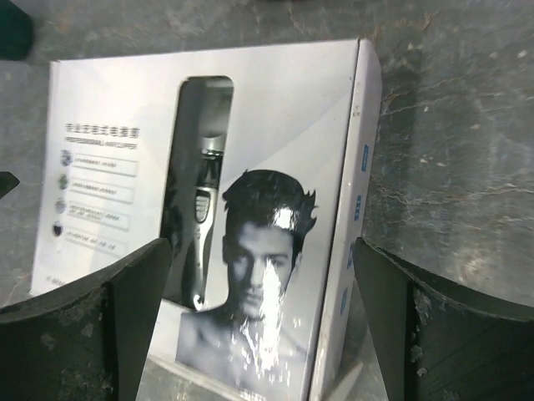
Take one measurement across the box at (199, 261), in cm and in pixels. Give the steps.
Real size ≈ 20.9 cm
Endpoints: (188, 378), (219, 50)
Size in pixels = √((219 − 188)² + (378 − 50)²) = 329 px
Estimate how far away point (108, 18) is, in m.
0.341
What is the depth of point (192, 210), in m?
0.215
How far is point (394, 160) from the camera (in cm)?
21.7
